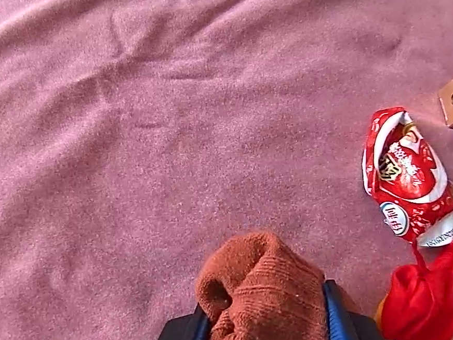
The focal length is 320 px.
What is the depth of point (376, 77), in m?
0.216
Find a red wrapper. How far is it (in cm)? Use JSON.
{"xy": [425, 209], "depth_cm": 17.7}
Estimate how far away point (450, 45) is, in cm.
25.4
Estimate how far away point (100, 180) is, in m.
0.151
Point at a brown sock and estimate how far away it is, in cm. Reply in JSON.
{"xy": [261, 296], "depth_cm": 9.2}
